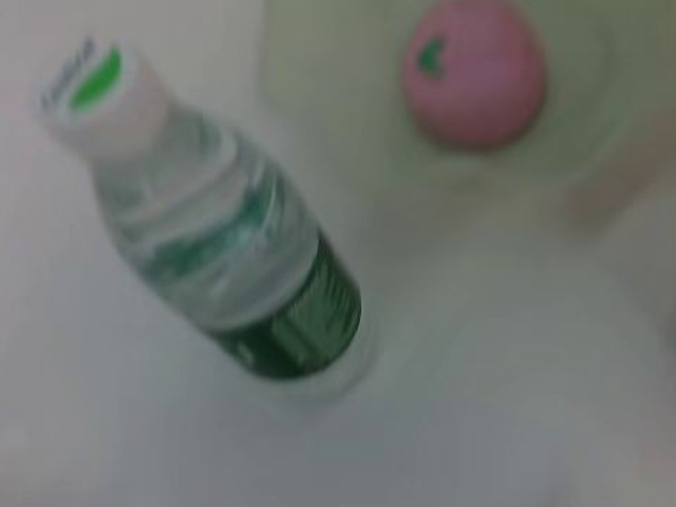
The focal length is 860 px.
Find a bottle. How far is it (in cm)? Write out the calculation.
Location: (206, 217)
Edges: (149, 287), (268, 159)
Span in the image = √((268 - 149)² + (287 - 159)²) = 175 px
Physical span ≈ 5.6 cm
Depth = focal length × physical span / span in the image = 860 × 5.6 / 175 = 27.5 cm
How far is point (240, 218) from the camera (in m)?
0.266
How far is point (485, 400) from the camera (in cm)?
34.1
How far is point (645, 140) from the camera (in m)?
0.374
